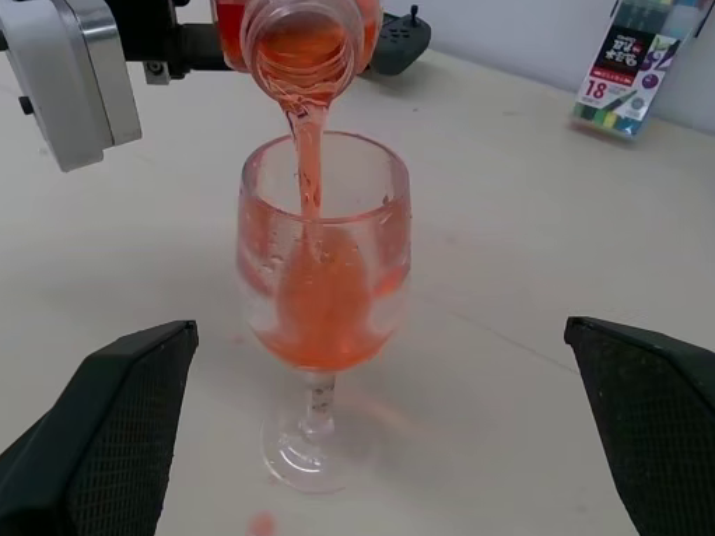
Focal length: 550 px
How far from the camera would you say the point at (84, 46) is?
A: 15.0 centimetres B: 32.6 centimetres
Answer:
A
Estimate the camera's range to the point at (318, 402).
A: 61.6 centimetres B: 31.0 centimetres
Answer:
B
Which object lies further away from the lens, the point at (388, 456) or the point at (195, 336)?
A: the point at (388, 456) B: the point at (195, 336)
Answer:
A
